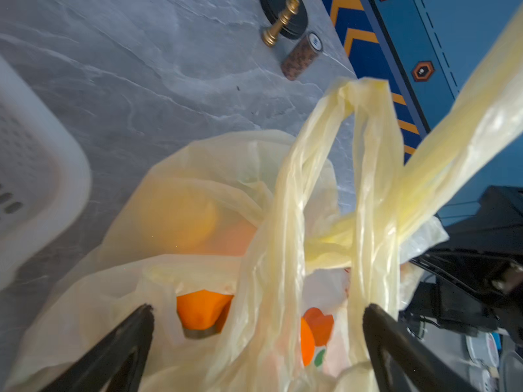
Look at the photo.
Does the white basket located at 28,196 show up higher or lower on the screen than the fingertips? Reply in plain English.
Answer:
The white basket located at 28,196 is higher in the shot.
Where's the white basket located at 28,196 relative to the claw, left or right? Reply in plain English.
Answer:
Relative to the gripper, the white basket located at 28,196 is on the left.
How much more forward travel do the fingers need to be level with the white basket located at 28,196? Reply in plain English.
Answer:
Depth-wise, along the approach, the white basket located at 28,196 lies in front of the fingers by 10.7 cm.
